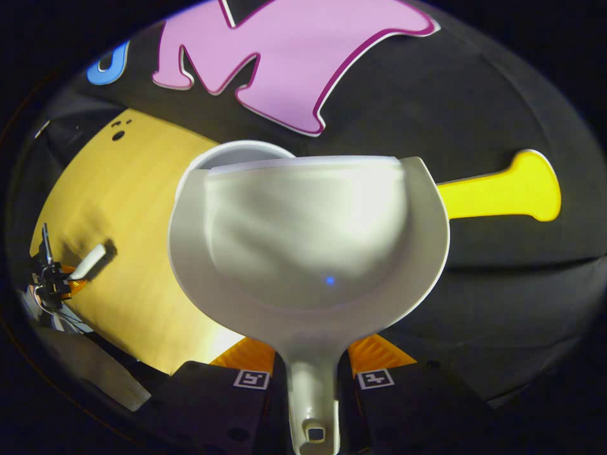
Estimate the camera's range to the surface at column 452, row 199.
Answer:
277 mm
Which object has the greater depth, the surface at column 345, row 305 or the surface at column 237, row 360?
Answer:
the surface at column 345, row 305
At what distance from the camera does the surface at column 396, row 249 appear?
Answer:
144 mm
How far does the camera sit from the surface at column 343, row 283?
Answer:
143 mm
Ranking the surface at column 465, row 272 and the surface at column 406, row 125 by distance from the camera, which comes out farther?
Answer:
the surface at column 465, row 272
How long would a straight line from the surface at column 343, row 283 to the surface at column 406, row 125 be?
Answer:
239 mm
